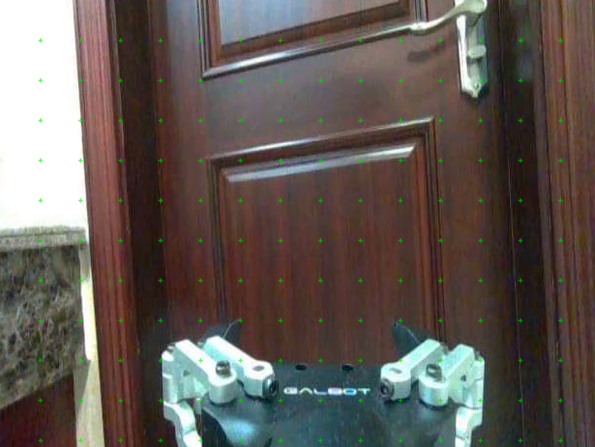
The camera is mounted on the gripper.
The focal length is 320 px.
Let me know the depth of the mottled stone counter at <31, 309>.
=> 50.4 centimeters
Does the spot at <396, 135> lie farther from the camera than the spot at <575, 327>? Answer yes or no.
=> Yes
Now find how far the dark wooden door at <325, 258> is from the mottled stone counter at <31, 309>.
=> 49.5 centimeters
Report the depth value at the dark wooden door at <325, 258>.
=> 60.1 centimeters
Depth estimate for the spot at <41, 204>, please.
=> 60.5 centimeters
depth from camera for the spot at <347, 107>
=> 58.7 centimeters
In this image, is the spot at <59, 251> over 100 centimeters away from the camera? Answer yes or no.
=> No
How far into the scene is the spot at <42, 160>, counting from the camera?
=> 60.7 centimeters
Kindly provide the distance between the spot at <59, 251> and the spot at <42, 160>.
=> 15.9 centimeters
